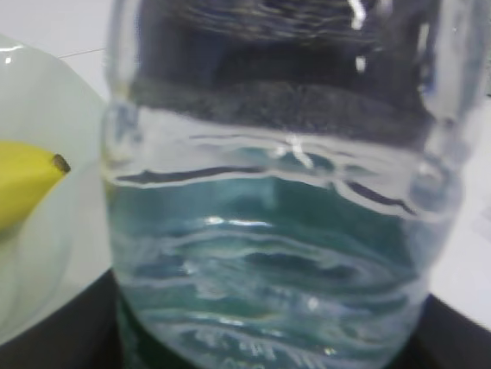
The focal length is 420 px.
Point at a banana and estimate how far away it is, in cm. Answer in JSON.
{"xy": [11, 174], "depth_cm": 15.5}
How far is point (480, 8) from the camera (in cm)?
31.6
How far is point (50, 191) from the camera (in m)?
0.162
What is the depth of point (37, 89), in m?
0.197
